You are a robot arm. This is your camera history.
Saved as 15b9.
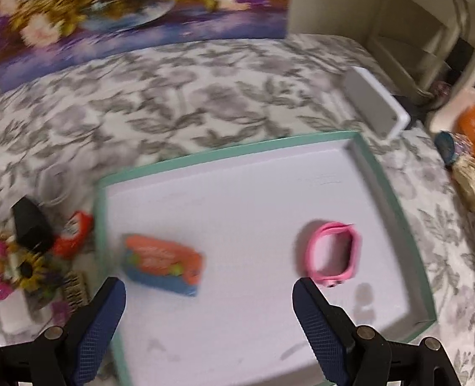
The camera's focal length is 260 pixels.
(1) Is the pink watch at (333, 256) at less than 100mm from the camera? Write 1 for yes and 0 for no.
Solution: 0
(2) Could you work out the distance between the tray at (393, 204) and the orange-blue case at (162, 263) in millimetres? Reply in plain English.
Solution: Best guess: 239mm.
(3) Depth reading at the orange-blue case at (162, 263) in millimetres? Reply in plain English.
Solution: Looks like 197mm.
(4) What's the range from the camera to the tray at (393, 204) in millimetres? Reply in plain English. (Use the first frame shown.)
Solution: About 244mm.
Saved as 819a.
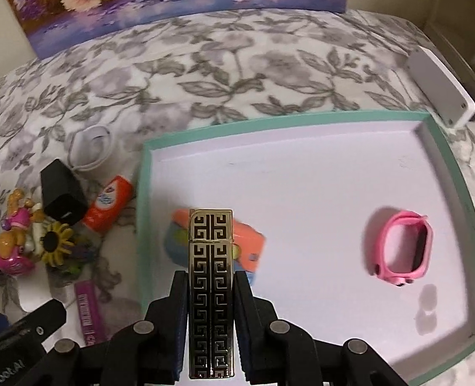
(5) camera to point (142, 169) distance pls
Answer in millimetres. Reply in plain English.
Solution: Close to 194mm.
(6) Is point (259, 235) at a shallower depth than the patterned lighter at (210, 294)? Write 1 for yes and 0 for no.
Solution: 0
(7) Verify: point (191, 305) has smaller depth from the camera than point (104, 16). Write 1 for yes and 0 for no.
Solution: 1
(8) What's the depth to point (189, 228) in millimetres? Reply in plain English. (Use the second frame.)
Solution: That's 114mm.
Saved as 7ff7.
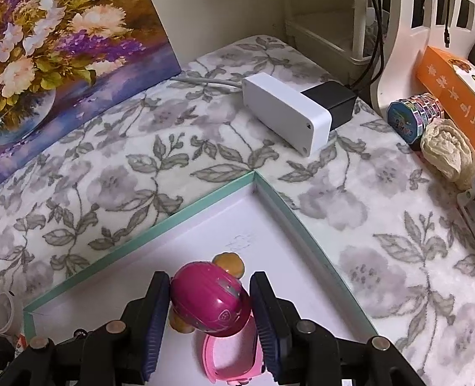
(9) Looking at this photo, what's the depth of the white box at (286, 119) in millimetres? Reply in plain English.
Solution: Roughly 260mm.
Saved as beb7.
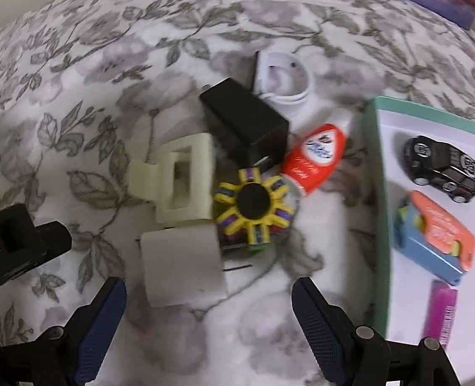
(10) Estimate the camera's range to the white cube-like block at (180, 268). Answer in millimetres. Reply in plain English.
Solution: It's 124mm away.
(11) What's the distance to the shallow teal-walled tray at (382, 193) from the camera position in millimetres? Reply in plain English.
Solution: Estimated at 133mm.
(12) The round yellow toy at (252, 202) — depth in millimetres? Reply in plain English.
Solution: About 119mm from the camera.
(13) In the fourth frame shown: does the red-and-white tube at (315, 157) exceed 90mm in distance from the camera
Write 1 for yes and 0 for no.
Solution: 1
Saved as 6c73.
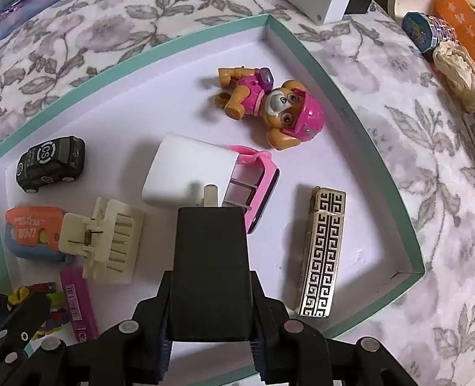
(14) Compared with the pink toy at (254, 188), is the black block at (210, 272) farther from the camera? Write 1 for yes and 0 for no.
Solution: 0
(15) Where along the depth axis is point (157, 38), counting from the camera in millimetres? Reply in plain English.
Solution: About 211mm.
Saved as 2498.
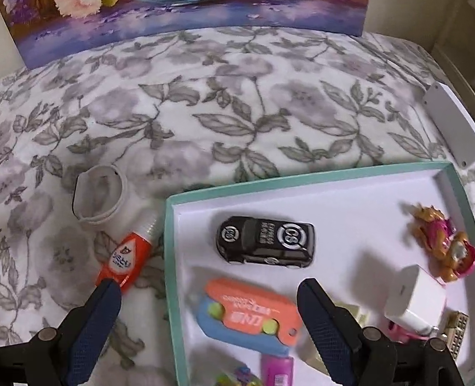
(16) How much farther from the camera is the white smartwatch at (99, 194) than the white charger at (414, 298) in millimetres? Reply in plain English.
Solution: Depth difference is 77mm.
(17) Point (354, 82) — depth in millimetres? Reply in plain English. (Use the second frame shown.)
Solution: Close to 266mm.
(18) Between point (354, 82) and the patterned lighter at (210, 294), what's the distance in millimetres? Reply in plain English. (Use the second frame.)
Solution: approx 284mm
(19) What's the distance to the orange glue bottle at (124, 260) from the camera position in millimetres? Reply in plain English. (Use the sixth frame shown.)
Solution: 170mm or so.
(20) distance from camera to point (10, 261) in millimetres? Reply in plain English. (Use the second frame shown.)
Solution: It's roughly 139mm from the lens.
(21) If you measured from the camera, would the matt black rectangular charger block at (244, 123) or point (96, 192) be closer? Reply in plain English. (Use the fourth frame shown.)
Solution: That would be the matt black rectangular charger block at (244, 123).
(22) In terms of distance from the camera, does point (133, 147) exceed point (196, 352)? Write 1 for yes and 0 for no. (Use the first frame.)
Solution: 1
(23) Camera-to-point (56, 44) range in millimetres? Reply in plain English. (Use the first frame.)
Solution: Approximately 322mm.
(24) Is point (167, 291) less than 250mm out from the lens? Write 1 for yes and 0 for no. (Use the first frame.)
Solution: 1
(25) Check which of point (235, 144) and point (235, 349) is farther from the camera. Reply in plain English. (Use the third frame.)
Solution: Point (235, 144) sits farther back.
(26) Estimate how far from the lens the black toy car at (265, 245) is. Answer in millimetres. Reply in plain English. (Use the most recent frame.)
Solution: The depth is 167mm.
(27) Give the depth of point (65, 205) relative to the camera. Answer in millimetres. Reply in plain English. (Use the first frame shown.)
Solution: I'd estimate 238mm.
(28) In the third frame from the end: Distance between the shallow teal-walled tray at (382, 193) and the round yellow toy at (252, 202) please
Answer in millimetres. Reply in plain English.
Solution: The distance is about 79mm.
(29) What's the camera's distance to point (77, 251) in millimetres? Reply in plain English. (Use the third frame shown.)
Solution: Somewhere near 244mm.
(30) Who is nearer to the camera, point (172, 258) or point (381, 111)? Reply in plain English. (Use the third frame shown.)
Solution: Point (172, 258) is closer to the camera.
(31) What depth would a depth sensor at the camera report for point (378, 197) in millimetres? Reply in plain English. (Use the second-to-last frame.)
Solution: The camera is 162mm from point (378, 197).
